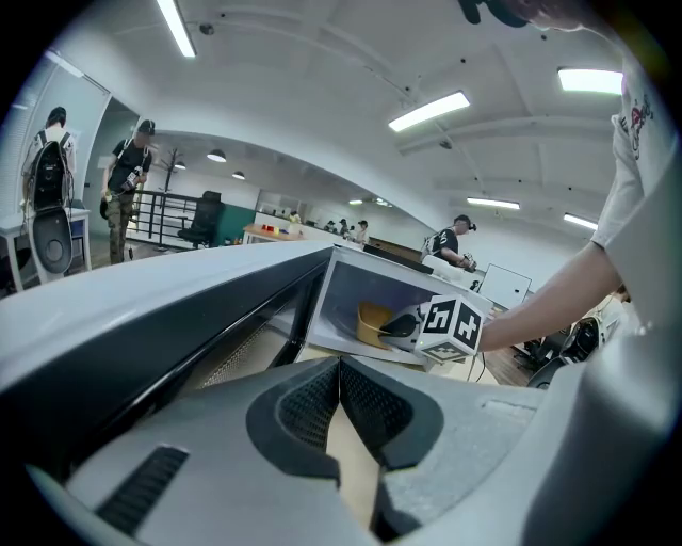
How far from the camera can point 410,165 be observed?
3.384 meters

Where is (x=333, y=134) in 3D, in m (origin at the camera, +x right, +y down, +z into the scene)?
(-0.141, -2.721, 2.533)

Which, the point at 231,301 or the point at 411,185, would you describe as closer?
the point at 231,301

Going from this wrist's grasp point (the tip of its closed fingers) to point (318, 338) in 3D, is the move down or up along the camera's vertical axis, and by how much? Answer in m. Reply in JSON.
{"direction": "down", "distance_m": 0.095}

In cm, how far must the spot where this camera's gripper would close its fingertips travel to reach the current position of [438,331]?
15.5

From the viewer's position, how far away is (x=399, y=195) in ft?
11.728

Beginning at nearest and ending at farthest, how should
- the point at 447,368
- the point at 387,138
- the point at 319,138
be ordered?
1. the point at 447,368
2. the point at 319,138
3. the point at 387,138

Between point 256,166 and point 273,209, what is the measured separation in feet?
3.971

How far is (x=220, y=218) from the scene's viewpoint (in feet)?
7.615

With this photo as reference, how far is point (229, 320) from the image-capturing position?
2.48 inches

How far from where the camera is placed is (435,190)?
393.6 cm

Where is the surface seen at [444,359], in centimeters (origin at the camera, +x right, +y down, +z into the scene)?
(16.5, 13.3, 21.2)

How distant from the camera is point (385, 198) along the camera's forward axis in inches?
136.30

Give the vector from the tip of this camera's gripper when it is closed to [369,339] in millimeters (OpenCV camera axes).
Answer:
(62, 103, 264)

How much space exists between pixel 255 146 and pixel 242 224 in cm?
143.1

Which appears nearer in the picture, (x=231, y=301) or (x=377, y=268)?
(x=231, y=301)

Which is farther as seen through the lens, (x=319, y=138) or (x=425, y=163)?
(x=425, y=163)

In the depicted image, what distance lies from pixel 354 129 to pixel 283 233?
2.570 m

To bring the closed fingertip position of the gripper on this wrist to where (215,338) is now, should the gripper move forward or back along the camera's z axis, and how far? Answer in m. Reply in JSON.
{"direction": "back", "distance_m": 0.052}

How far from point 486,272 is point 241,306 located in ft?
18.011

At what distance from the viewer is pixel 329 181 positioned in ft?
13.344

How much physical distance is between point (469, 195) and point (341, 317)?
509.9cm

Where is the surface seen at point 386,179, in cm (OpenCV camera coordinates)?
(105.0, -219.7, 330.1)

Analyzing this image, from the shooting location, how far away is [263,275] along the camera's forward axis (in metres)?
0.081

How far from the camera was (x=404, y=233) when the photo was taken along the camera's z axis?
5.043 m

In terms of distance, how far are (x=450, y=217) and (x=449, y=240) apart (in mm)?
3850

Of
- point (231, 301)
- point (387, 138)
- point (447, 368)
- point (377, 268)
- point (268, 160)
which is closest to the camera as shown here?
point (231, 301)
